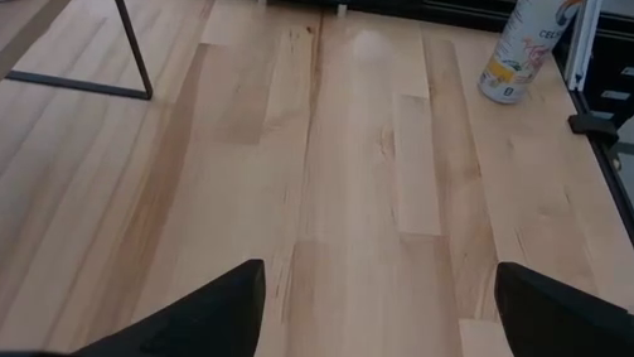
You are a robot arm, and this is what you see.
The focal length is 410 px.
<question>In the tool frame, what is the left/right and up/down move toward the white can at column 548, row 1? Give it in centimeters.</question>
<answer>right: 18, up: 11</answer>
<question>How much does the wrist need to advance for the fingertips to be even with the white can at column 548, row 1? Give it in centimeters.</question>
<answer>34</answer>
